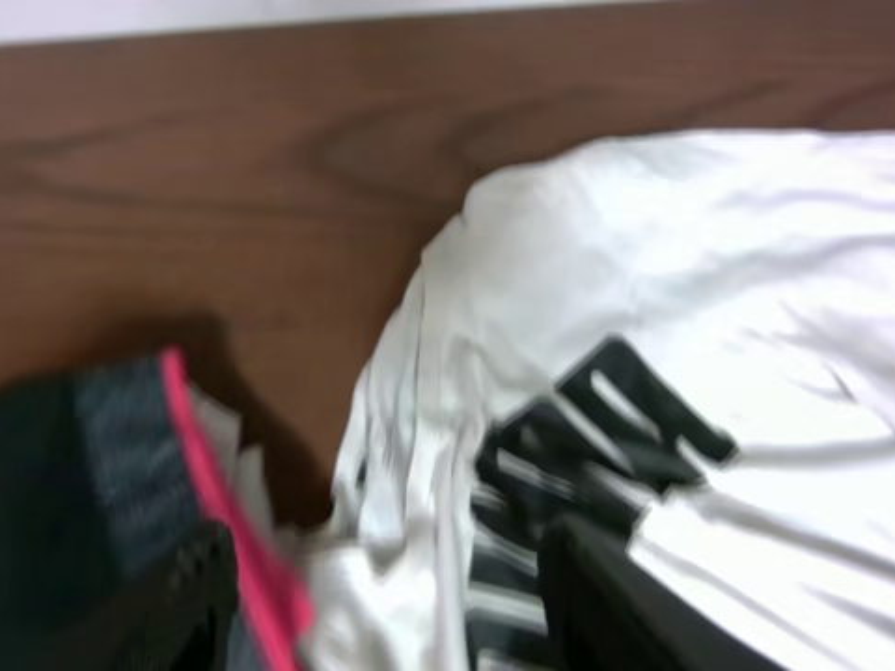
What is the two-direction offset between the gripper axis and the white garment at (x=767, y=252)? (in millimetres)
right: 208 millimetres and down: 32 millimetres
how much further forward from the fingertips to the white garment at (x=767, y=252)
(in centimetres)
24.6 centimetres
